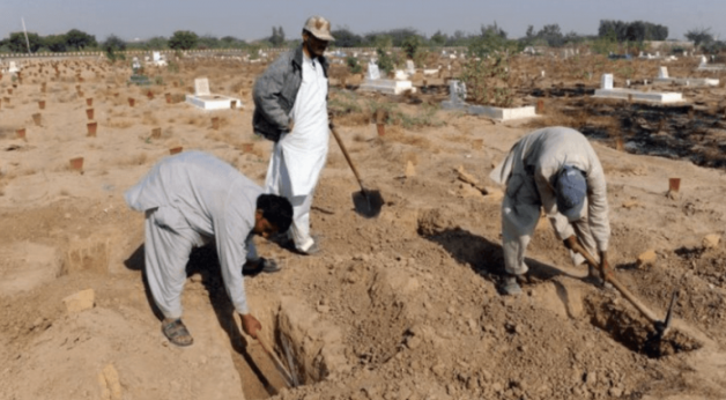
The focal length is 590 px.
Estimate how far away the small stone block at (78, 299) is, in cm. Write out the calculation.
Edge pixels: (64, 305), (95, 296)
Physical size ≈ 19.6 cm
Size in the image = √((95 - 64)² + (305 - 296)²) = 32 px
Depth = focal length · physical size / size in the image = 590 · 19.6 / 32 = 361.4 cm
